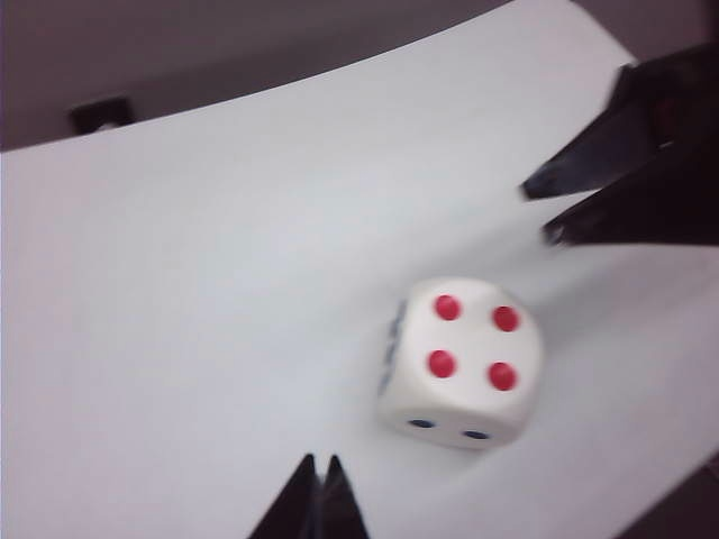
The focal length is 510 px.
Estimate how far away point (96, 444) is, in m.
0.300
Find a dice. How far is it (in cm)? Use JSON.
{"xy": [465, 354], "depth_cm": 26.9}
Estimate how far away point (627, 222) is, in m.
0.218
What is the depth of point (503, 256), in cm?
40.3
